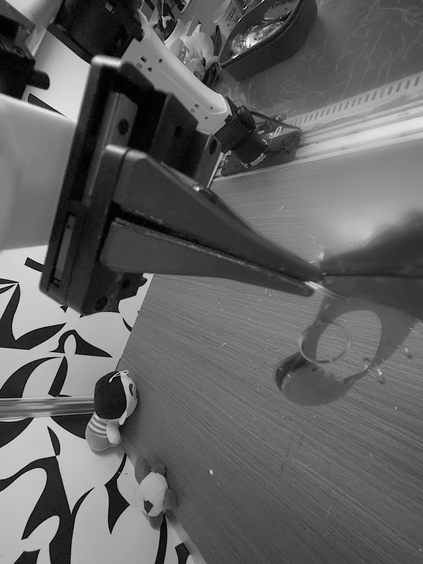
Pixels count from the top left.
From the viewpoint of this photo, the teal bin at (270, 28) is 62.7 cm away.
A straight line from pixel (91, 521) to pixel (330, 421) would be 43.1 cm long.
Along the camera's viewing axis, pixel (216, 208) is 8.7 cm out.
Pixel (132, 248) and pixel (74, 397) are 78.8 cm apart.
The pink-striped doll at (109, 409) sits 53.5 cm from the camera.
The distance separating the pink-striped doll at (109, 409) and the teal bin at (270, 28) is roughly 104.6 cm.
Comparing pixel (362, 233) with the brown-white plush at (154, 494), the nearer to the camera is pixel (362, 233).
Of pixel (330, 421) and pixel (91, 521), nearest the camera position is pixel (330, 421).
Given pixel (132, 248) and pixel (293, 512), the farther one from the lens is pixel (293, 512).
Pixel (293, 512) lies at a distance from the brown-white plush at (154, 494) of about 24.6 cm.
